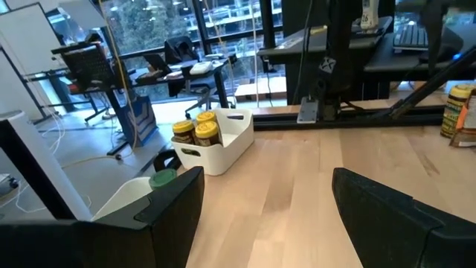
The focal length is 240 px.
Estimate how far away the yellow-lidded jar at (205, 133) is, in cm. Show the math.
Actual size ≈ 5.0 cm
Endpoints: (195, 136), (218, 131)
Size in pixels = sqrt((218 - 195)^2 + (136 - 131)^2) = 24 px
Depth = focal length * actual size / size in pixels = 240 * 5.0 / 24 = 50.0 cm
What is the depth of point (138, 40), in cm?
350.4
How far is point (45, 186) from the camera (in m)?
1.268
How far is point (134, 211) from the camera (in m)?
0.065
